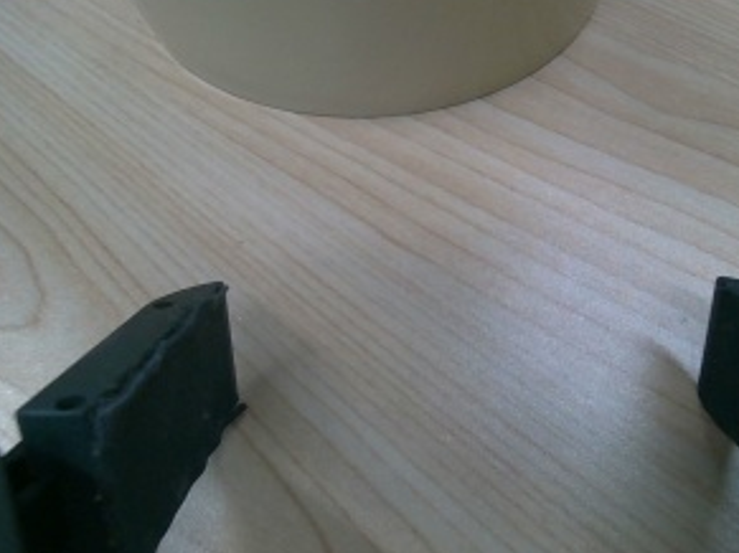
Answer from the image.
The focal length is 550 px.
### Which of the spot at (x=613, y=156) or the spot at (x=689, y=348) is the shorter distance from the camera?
The spot at (x=689, y=348).

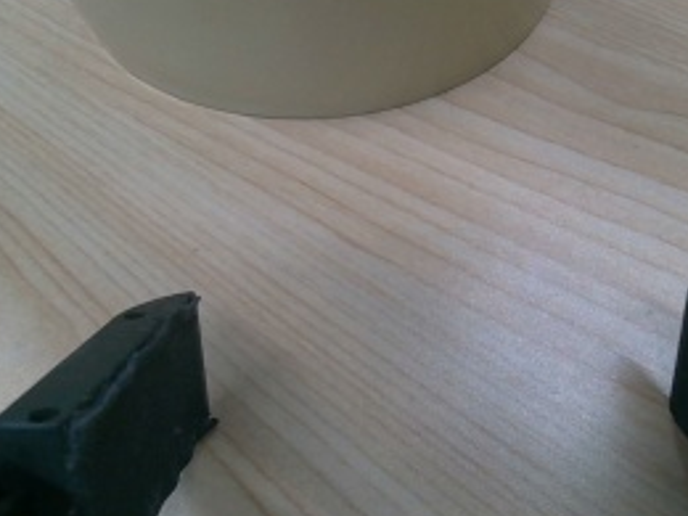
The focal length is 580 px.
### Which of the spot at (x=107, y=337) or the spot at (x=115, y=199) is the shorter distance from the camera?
The spot at (x=107, y=337).

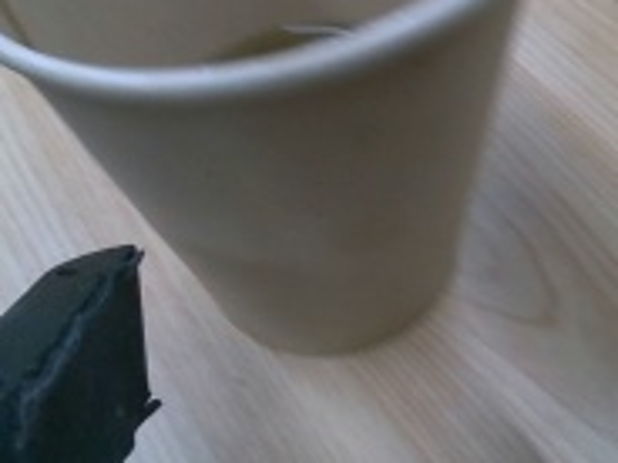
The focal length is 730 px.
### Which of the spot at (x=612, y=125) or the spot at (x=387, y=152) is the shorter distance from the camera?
The spot at (x=387, y=152).

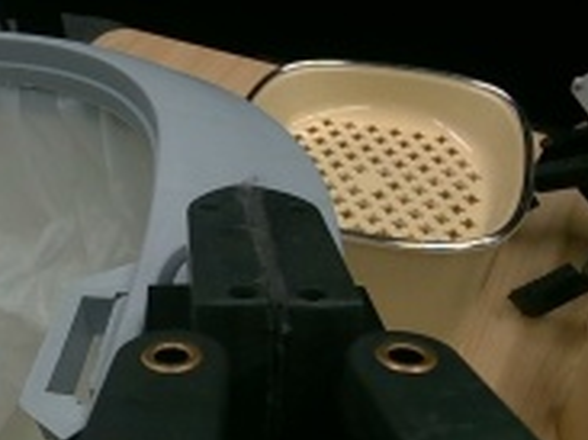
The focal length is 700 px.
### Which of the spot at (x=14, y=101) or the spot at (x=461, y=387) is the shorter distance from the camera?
The spot at (x=461, y=387).

